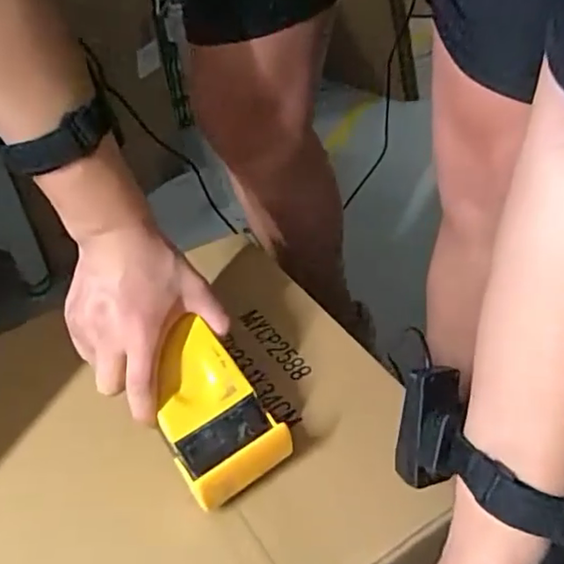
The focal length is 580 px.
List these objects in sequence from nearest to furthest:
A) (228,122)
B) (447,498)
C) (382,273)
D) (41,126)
(41,126) → (447,498) → (228,122) → (382,273)

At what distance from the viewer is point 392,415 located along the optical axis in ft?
1.528

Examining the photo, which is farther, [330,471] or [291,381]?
[291,381]

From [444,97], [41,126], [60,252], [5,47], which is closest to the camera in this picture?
[5,47]

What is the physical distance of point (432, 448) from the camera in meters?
0.333

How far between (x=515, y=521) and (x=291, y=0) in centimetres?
47.2

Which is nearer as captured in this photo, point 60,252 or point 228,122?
point 228,122

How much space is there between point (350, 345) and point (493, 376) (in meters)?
0.209

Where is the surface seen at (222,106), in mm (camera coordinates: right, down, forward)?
(-54, -160, 535)

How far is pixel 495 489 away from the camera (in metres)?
0.297

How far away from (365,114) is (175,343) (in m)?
0.509

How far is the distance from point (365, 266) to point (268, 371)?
17.21 inches

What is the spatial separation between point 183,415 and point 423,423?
0.163 metres

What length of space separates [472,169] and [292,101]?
0.189 metres

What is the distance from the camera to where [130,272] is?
1.347ft

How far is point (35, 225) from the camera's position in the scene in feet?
3.529

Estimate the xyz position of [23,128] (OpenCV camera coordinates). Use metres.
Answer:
(-0.161, -0.095, 0.364)

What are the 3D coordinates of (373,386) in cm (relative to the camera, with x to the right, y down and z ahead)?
(7.6, 8.7, 48.7)

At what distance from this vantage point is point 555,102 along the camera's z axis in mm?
267

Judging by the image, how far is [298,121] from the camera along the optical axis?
58.0cm

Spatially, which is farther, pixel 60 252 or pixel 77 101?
pixel 60 252

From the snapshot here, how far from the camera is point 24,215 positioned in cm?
106.2

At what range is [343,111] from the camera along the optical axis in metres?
0.811
